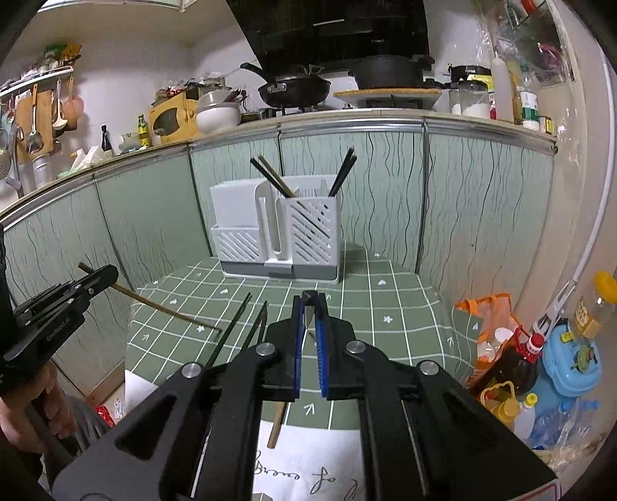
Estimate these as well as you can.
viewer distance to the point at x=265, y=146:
74.1 centimeters
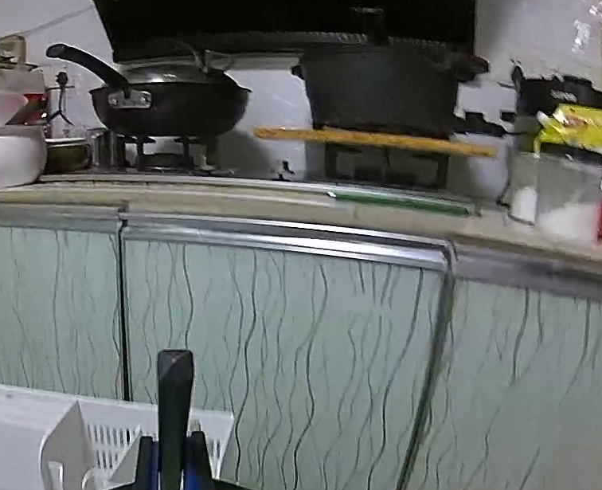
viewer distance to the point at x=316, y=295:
62.8 centimeters
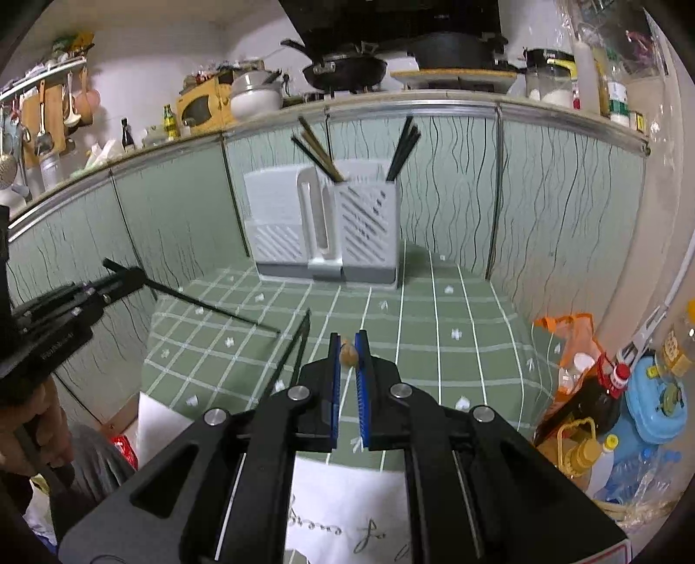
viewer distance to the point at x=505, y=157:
48.3 centimeters
